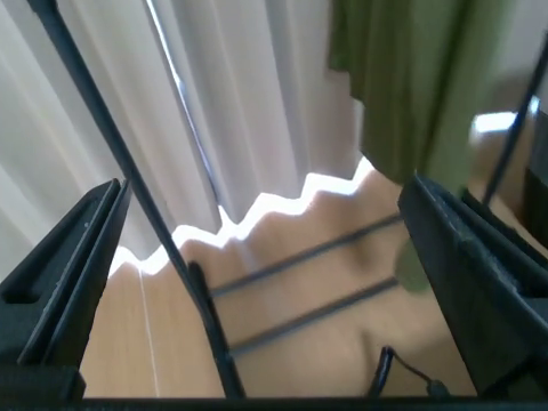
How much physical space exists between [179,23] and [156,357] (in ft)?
2.256

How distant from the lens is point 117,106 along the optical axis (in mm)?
671

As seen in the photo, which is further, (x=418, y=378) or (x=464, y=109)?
(x=418, y=378)

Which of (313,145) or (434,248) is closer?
(434,248)

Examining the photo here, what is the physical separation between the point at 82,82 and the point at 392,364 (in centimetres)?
75.6

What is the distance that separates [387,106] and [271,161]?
397 millimetres

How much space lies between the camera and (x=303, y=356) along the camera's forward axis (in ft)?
2.654

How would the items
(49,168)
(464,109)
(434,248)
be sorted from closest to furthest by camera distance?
(434,248) < (464,109) < (49,168)

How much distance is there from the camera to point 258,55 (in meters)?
0.704

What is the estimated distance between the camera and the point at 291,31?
0.699m

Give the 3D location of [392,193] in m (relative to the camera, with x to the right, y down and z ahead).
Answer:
(0.314, -0.033, 1.045)

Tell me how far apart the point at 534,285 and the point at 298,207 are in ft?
2.990

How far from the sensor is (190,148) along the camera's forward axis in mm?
782

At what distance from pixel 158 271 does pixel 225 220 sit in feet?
0.727

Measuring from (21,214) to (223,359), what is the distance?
527 mm

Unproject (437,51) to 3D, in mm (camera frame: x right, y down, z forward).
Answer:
(170, -162, 408)

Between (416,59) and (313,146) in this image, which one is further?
(313,146)

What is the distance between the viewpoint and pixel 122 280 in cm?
94.7

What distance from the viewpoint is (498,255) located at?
0.137m

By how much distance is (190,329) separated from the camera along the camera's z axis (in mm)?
847

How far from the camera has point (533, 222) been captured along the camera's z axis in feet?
2.956

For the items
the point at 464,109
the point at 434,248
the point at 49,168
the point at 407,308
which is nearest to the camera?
the point at 434,248

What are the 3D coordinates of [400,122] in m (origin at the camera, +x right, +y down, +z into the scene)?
(0.160, -0.107, 0.497)
